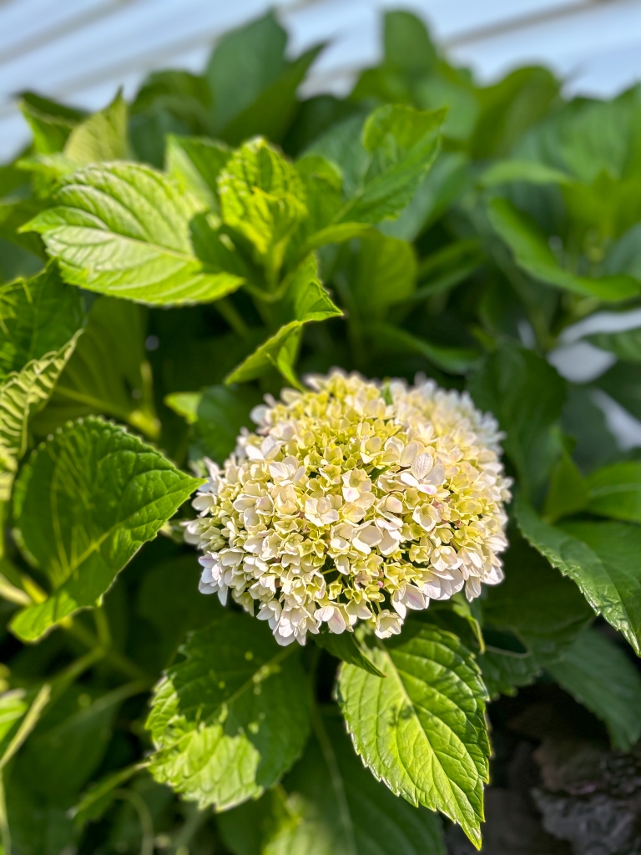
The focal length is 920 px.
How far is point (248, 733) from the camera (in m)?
0.472
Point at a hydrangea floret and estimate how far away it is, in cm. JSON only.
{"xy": [355, 506], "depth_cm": 40.4}
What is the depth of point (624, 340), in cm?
60.6
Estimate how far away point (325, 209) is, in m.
0.527
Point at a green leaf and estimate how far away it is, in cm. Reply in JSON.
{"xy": [422, 723], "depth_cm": 43.2}
